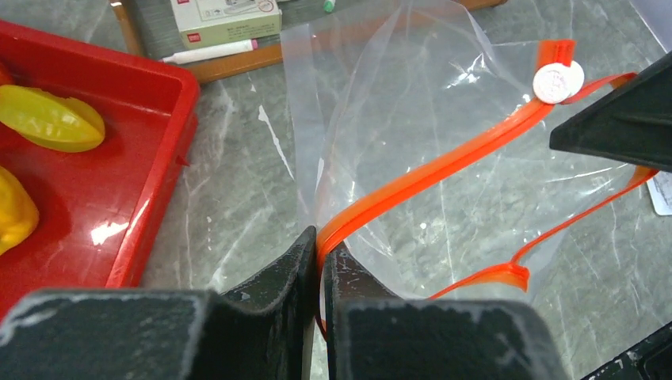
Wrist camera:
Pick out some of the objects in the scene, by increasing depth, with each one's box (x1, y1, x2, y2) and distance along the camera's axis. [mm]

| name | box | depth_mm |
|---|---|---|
| black plastic part | [549, 52, 672, 172] | 176 |
| yellow plastic toy fruit | [0, 85, 105, 153] | 320 |
| red plastic bin | [0, 21, 199, 319] | 351 |
| small cardboard box | [170, 0, 281, 49] | 363 |
| white marker pen | [161, 40, 258, 64] | 380 |
| brown wooden stick | [110, 0, 507, 83] | 386 |

